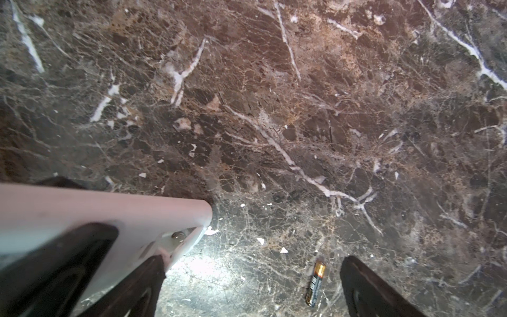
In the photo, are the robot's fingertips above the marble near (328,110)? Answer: no
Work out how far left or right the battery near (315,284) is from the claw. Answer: right 0.071 m
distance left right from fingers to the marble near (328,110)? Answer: right 0.091 m
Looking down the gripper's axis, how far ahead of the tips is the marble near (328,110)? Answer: about 0.145 m
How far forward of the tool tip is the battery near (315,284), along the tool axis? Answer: about 0.055 m
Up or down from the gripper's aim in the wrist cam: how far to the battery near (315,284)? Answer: down 0.107 m
